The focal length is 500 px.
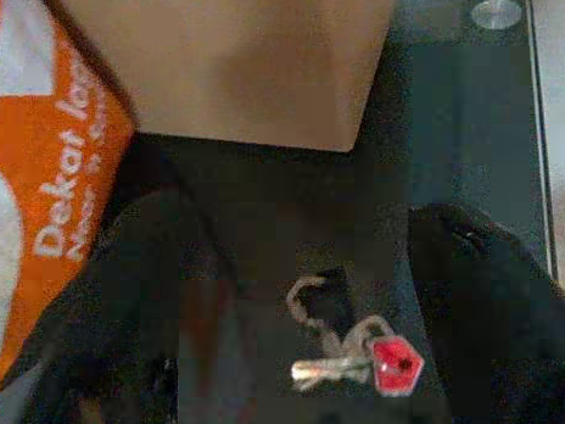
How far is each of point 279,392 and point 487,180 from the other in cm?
14.9

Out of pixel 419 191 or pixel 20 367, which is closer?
pixel 20 367

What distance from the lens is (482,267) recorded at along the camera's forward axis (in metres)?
0.074

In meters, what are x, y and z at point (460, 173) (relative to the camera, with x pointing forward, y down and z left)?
(0.266, -0.020, -0.094)

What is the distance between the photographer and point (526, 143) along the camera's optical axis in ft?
0.884

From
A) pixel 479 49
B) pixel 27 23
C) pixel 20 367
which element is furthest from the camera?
pixel 479 49

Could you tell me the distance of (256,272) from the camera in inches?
10.15

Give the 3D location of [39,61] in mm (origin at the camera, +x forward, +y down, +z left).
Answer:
(224, -71, 114)

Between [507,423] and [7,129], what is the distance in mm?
215

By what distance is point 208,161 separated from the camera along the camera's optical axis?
0.974ft

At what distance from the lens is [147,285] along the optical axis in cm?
7.0

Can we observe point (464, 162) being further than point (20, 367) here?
Yes

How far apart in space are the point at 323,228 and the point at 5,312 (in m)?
0.155

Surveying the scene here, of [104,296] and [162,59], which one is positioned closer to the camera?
[104,296]

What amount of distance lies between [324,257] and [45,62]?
166mm

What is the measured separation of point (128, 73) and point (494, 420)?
26.1 cm

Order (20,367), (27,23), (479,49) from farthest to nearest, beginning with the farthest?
1. (479,49)
2. (27,23)
3. (20,367)

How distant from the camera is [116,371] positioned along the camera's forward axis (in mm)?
61

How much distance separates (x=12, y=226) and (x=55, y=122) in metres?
0.055

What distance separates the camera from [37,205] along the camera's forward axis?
8.98 inches

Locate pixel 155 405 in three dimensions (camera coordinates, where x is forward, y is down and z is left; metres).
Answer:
(0.070, 0.027, 0.018)

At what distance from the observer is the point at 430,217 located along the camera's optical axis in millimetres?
91

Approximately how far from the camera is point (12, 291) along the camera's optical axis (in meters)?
0.218
